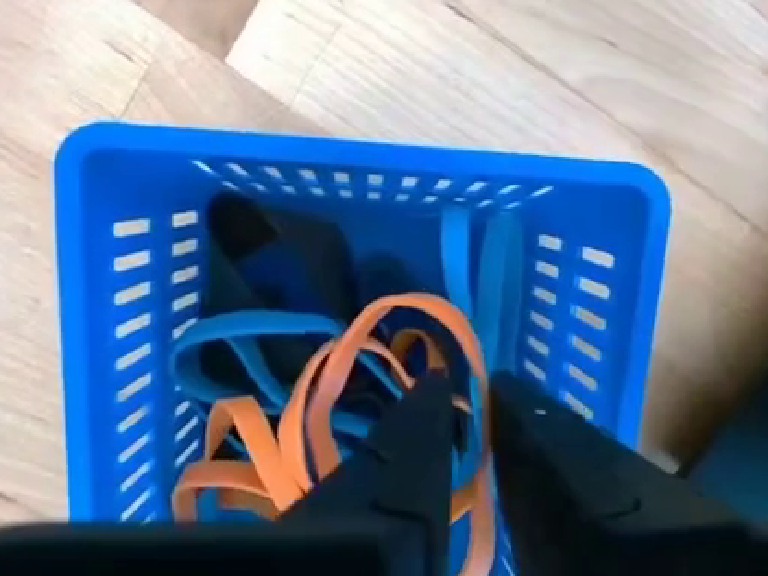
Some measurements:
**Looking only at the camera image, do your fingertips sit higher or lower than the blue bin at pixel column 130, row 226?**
lower

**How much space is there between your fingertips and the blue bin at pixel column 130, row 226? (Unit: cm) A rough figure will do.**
8

